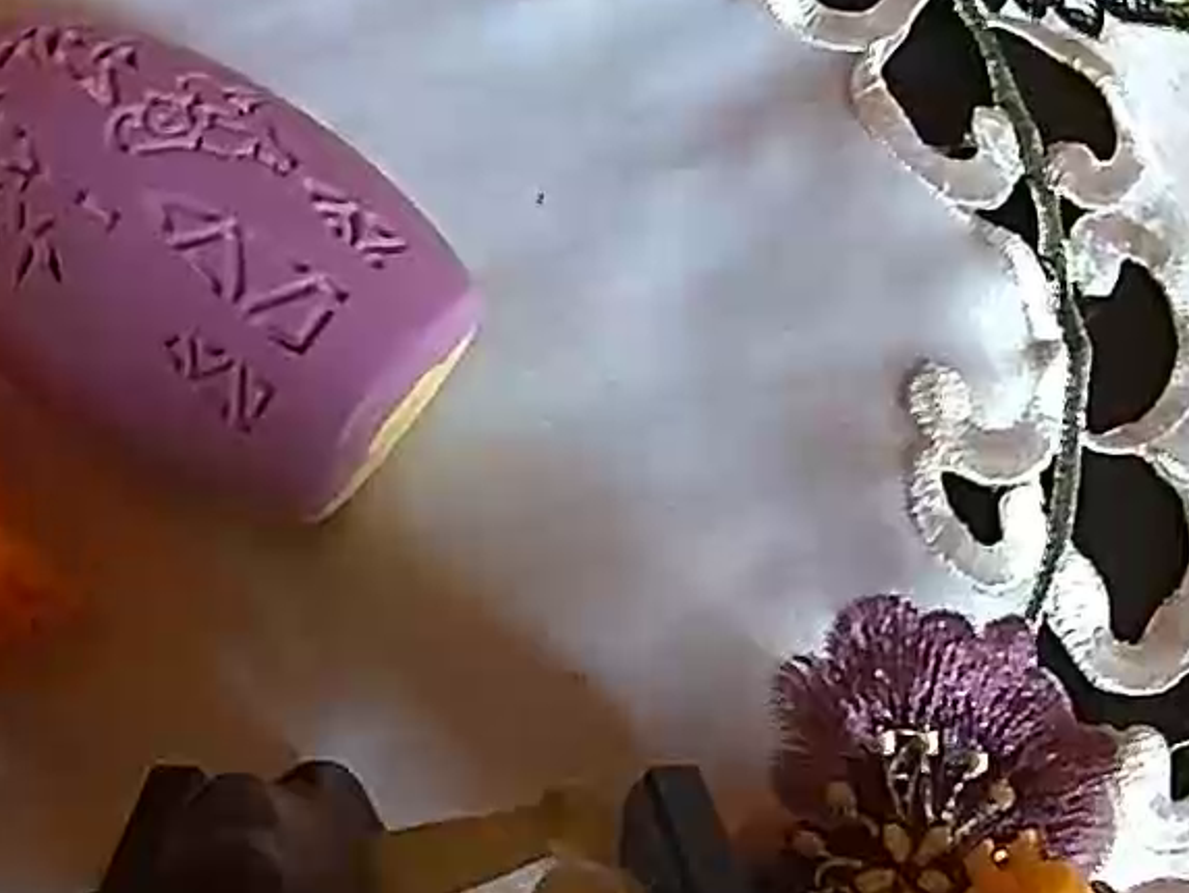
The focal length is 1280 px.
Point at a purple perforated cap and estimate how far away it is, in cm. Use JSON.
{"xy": [131, 225], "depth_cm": 12.3}
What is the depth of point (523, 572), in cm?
13.4
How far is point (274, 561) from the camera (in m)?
0.136
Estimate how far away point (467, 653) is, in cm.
13.2
